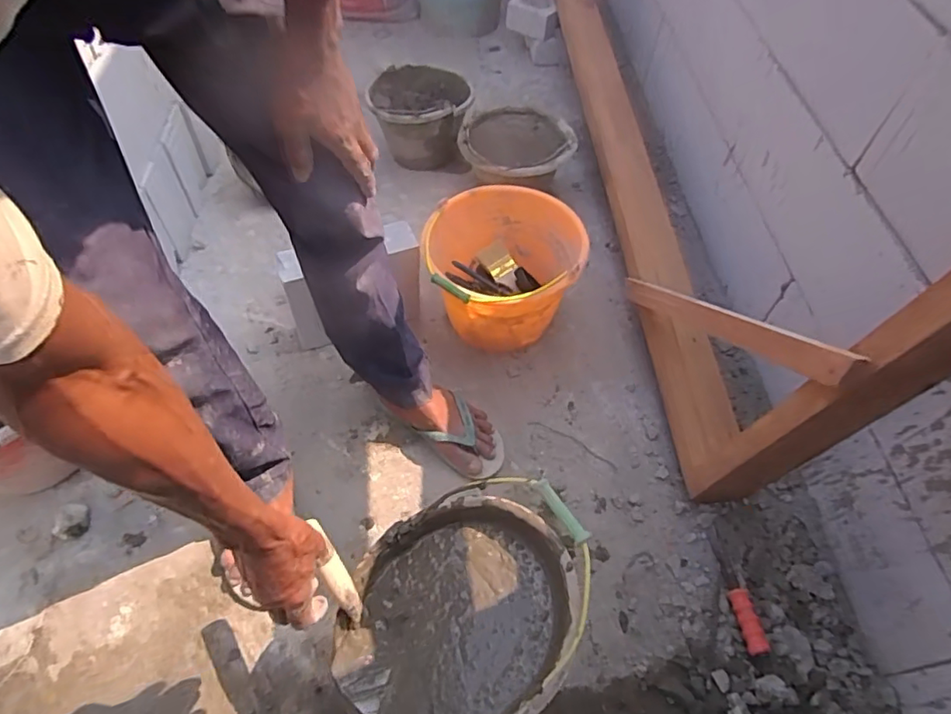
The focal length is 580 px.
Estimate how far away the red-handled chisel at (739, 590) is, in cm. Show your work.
Edge pixels: (712, 525), (761, 655)
Actual size ≈ 21.1 cm
Apparent size = √((761 - 712)² + (655 - 525)²) = 139 px
Distance from the camera = focal length · actual size / apparent size = 580 · 21.1 / 139 = 88.0 cm
